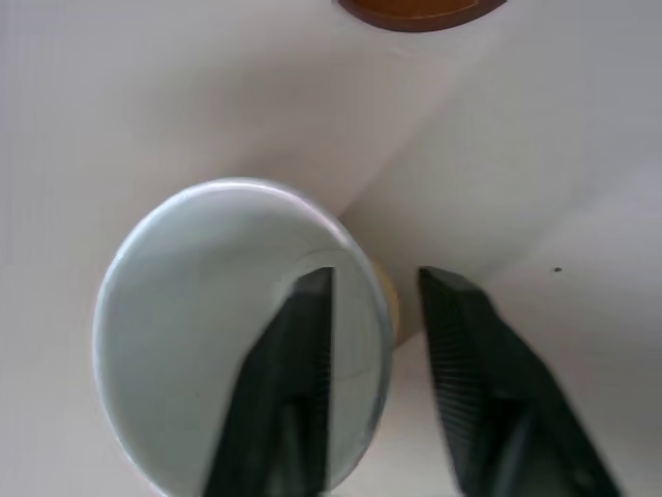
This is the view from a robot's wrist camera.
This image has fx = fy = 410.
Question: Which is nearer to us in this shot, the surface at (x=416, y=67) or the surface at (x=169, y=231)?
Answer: The surface at (x=169, y=231).

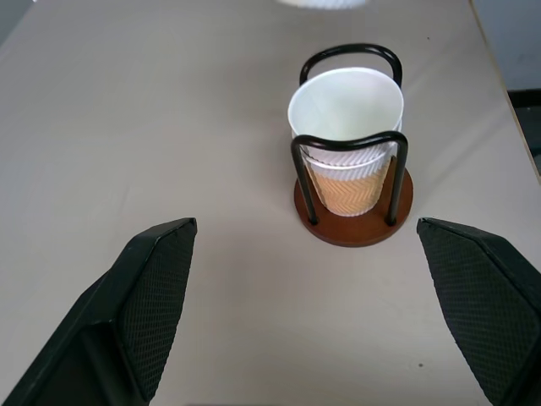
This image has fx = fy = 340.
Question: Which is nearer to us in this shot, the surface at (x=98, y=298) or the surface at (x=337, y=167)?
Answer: The surface at (x=98, y=298).

